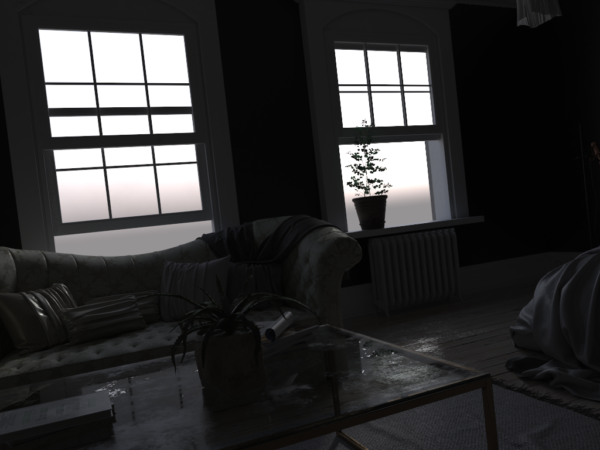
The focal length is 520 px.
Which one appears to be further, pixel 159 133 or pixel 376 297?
pixel 376 297

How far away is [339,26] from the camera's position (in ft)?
17.9

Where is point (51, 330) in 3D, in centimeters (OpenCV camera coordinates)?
(-160, 61, 335)

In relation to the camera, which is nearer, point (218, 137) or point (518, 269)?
point (218, 137)

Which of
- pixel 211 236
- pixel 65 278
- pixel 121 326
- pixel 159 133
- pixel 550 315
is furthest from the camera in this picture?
pixel 159 133

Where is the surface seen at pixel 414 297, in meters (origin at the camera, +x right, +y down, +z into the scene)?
(1.20, 0.65, 5.43)

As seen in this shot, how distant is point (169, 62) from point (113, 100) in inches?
24.7

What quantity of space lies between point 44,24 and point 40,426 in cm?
396

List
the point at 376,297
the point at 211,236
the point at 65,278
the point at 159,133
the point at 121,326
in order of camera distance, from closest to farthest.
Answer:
the point at 121,326, the point at 65,278, the point at 211,236, the point at 159,133, the point at 376,297

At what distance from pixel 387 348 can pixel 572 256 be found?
5391 mm

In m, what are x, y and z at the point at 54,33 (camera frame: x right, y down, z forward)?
(-2.06, -1.70, 4.36)

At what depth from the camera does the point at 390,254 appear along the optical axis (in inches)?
214

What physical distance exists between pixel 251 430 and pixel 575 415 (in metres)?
1.91

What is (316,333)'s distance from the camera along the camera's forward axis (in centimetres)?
238

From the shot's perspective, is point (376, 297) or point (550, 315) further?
point (376, 297)

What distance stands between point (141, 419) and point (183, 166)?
3582mm

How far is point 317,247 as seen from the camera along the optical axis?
369cm

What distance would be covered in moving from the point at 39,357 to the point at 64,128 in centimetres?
210

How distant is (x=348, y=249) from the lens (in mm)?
3645

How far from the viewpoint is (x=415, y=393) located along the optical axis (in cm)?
148

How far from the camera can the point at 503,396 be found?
285 cm

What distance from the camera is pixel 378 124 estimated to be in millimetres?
5639

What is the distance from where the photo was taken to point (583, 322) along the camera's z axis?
3.11 metres
